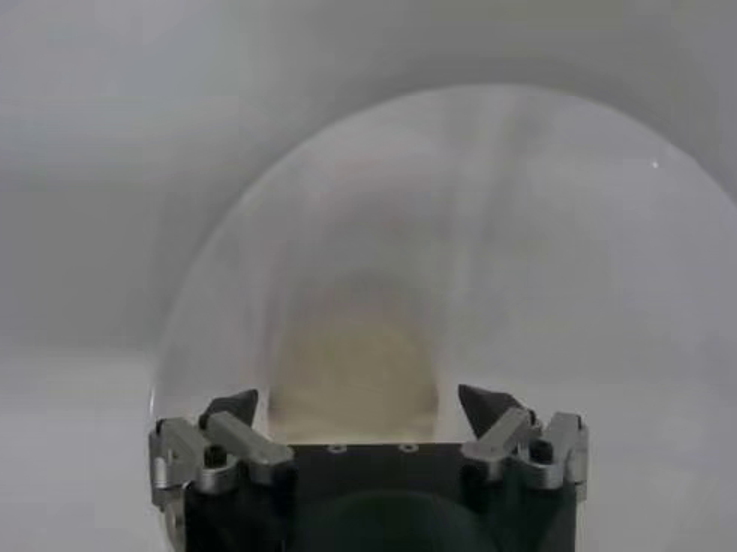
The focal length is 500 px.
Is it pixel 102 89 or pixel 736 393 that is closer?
pixel 102 89

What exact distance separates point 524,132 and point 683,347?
14.0 centimetres

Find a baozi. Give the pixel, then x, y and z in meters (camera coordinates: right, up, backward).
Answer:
(354, 365), at (-0.007, -0.043, -0.238)

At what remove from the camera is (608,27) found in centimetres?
26.3

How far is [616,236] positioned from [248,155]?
0.609 feet

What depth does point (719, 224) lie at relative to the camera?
25.0 centimetres

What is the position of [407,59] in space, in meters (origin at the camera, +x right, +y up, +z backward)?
(0.019, 0.106, -0.246)

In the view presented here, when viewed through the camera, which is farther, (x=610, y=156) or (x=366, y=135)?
(x=610, y=156)

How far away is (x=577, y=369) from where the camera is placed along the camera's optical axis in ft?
0.849

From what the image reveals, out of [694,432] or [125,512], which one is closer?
[125,512]

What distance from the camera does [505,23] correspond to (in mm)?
254

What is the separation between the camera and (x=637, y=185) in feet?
0.806

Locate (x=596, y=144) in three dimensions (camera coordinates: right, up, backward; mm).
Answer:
(106, 61, -237)

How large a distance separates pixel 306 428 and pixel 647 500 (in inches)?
7.22

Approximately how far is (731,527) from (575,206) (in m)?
0.184

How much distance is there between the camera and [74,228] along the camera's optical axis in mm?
222

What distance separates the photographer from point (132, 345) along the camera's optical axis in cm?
22.7

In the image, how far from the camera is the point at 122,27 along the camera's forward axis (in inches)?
8.82
